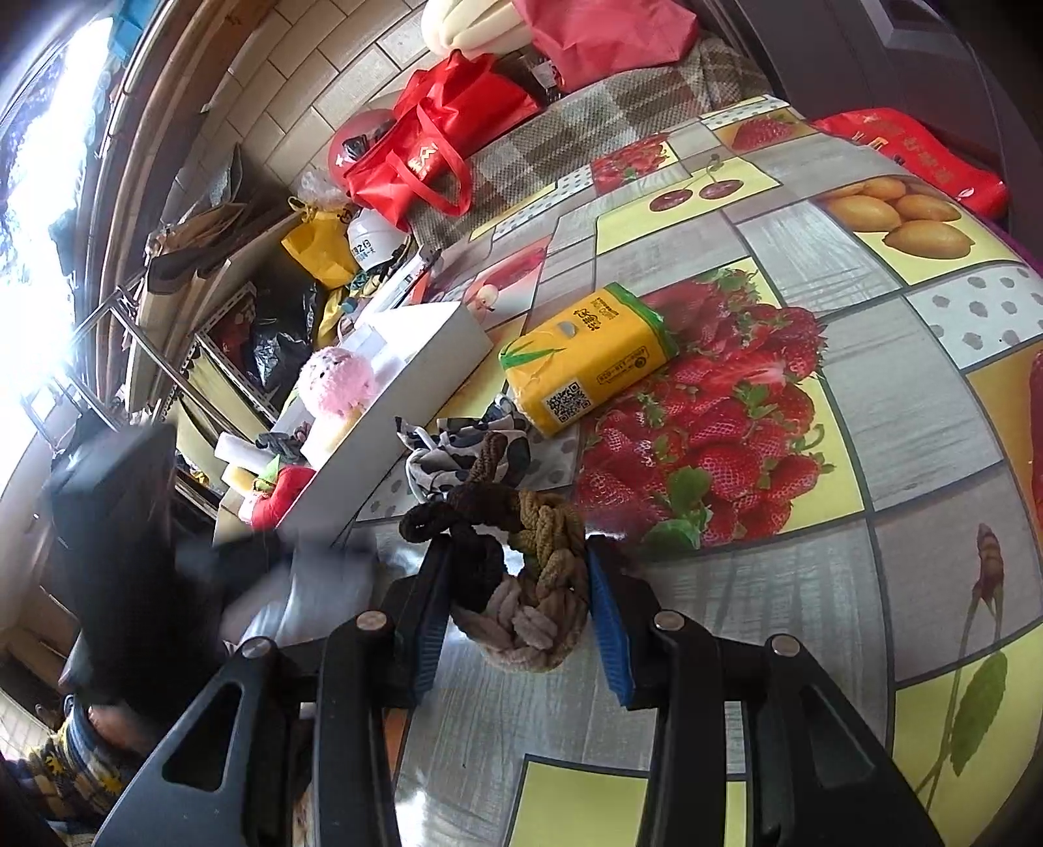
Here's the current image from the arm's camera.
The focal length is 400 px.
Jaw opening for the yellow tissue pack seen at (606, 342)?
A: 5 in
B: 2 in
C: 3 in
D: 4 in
C
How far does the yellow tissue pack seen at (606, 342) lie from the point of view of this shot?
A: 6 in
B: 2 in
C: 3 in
A
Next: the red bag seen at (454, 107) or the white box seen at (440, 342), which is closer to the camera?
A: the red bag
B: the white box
B
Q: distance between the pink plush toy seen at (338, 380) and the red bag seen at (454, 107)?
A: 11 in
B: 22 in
B
